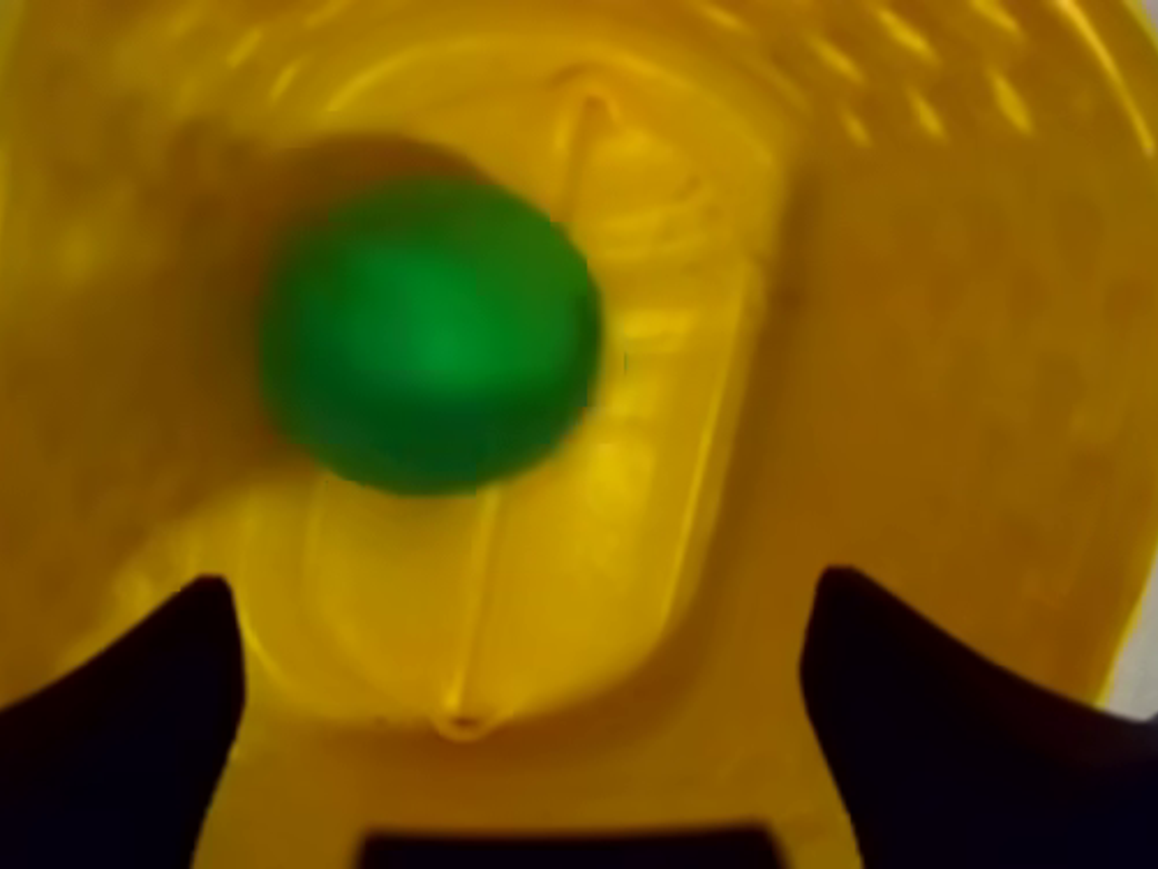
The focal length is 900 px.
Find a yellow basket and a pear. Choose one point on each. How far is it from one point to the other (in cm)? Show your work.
Yellow basket: pixel (985, 347), depth: about 15.8 cm
Pear: pixel (431, 336), depth: about 15.2 cm
Gap across the image: about 10.7 cm
Depth gap = 15.8 - 15.2 = 0.6 cm
Distance = sqrt(gap across the image^2 + depth gap^2) = sqrt(10.7^2 + 0.6^2) = 10.7 cm
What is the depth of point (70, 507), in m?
0.145
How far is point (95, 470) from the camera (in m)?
0.152
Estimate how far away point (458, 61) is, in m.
0.184
